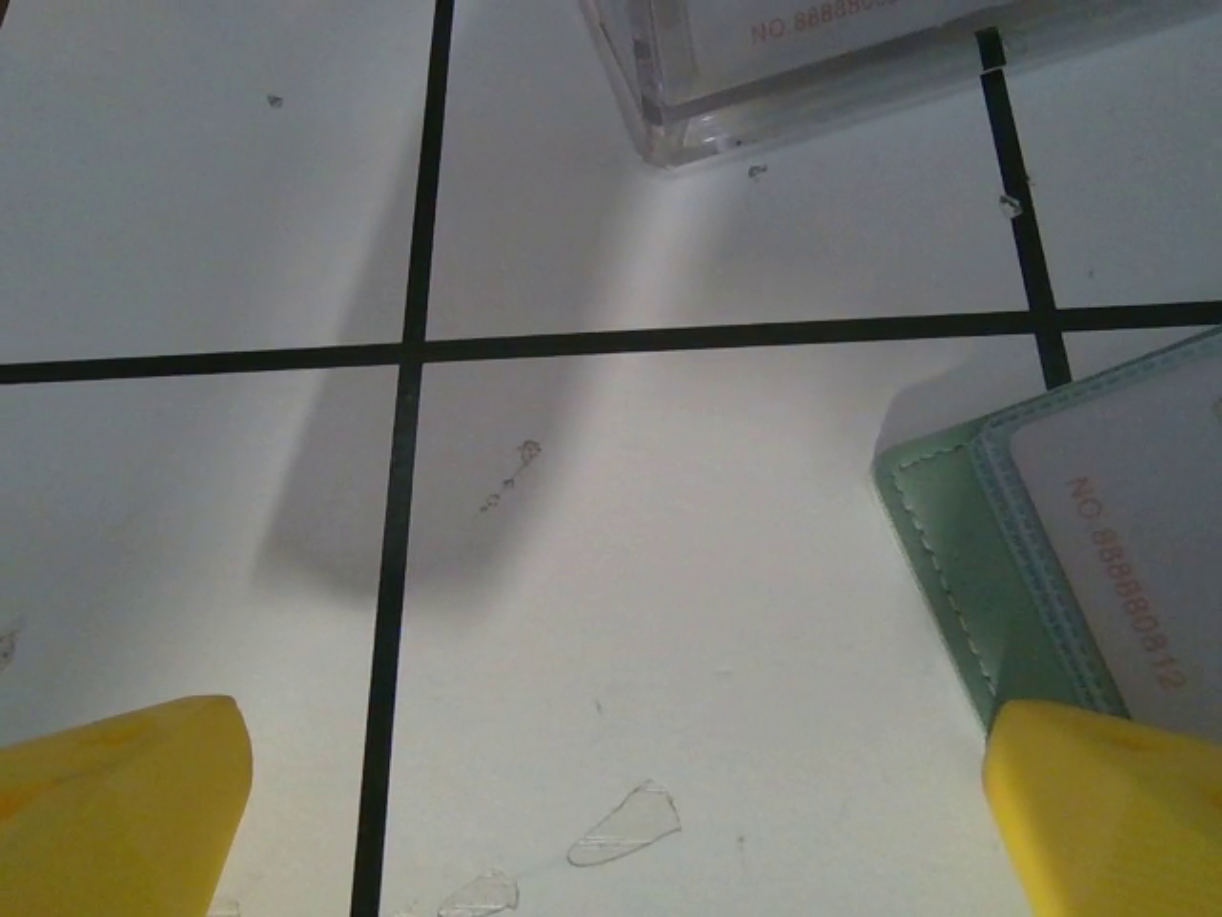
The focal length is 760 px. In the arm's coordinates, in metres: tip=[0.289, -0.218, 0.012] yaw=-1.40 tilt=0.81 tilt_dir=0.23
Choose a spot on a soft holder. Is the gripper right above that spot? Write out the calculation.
Soft holder: pixel (946, 554)
Going straight down, the gripper lands at: (622, 737)
Offset right in the picture ≈ 0.045 m
Offset up in the picture ≈ 0.024 m
Picture right, in the arm's axes = (cos(yaw), sin(yaw)) = (cos(-1.40), sin(-1.40)) = (0.170, -0.985)
Picture up, in the arm's axes = (-sin(yaw), cos(yaw)) = (0.985, 0.170)
Move = offset right × picture right + offset up × picture up = 0.045 × (0.170, -0.985) + 0.024 × (0.985, 0.170) = (0.031, -0.040) m
Goal = tip + move = (0.289, -0.218) + (0.031, -0.040) = (0.320, -0.258) m
Length of the move = √(0.031² + (-0.040)²) = 0.051 m
Lined up (within 0.02 m)? 0.051 ≥ 0.02, so no
